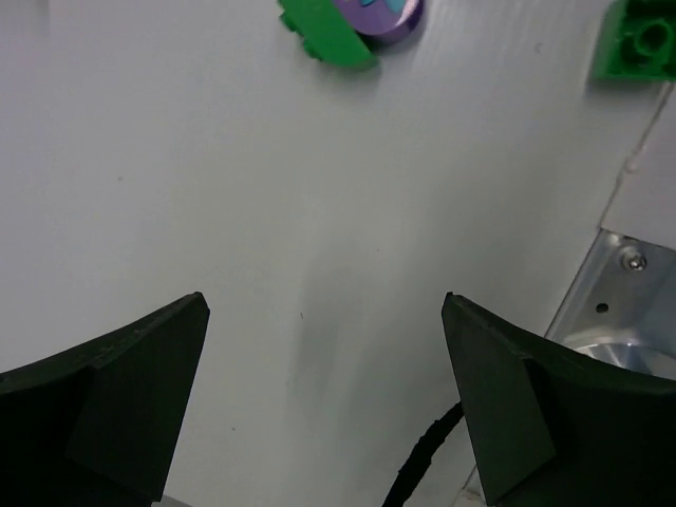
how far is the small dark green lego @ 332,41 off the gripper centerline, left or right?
0.3cm right
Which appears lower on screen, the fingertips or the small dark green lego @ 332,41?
the fingertips
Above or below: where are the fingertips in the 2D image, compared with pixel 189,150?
below
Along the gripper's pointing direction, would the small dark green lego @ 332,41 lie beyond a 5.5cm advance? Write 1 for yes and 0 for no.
1
